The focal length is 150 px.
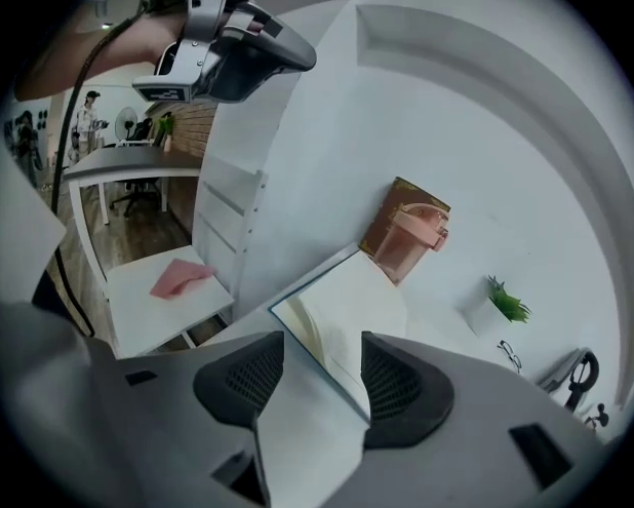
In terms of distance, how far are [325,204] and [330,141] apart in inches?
8.23

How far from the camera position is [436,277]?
15.19 inches

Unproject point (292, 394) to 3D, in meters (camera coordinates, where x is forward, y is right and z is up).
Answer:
(0.116, -0.023, -0.134)

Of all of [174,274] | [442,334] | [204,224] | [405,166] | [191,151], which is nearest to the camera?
[442,334]

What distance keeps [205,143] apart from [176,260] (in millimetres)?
777

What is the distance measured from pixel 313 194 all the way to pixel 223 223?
0.309 m

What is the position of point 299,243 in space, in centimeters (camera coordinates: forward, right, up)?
(58.0, -6.8, 3.9)

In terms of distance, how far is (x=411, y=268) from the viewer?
26.3 centimetres

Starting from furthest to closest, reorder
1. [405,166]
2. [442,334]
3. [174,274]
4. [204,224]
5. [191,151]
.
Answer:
[191,151], [204,224], [174,274], [405,166], [442,334]

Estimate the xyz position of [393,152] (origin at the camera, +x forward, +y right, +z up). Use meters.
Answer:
(0.362, 0.212, 0.284)

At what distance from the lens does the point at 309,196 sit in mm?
515

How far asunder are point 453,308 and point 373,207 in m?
0.396

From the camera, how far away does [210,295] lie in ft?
1.564

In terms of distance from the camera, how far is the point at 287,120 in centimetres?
30.9

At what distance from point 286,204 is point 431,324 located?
20.88 inches

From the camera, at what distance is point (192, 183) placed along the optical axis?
0.896m

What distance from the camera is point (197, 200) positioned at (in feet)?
1.656

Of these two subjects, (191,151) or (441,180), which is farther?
(191,151)

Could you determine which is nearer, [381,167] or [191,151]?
[381,167]

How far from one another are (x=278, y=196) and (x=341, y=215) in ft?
0.662

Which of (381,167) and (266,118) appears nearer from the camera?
(266,118)

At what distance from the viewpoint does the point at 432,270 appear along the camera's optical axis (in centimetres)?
38.9

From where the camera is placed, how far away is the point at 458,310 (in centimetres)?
36.1
